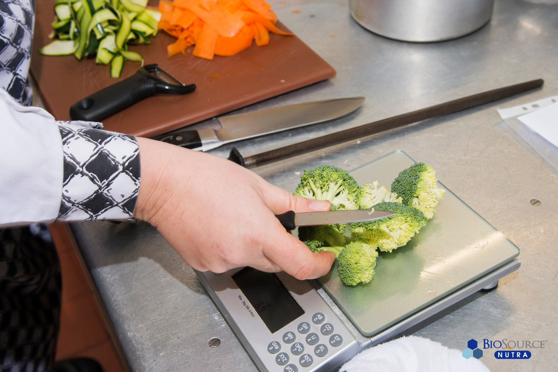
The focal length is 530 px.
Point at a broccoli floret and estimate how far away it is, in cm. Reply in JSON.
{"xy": [390, 226], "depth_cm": 36.3}
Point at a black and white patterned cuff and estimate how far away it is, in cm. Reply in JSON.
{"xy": [97, 172], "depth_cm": 34.8}
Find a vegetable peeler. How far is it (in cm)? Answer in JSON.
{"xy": [126, 93], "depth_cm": 53.5}
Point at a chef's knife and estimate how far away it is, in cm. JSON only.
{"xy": [262, 122], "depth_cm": 52.8}
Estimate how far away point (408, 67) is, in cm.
61.4
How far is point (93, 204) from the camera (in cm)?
35.7
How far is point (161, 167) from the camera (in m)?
0.36
